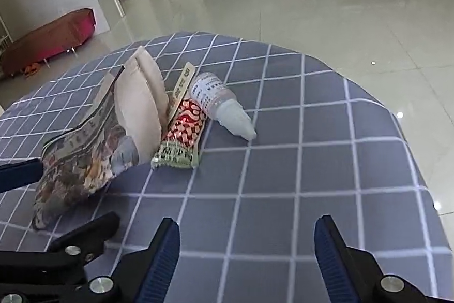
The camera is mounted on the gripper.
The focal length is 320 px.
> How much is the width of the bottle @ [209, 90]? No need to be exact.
2 centimeters
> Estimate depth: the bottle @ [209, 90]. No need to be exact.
21 centimeters
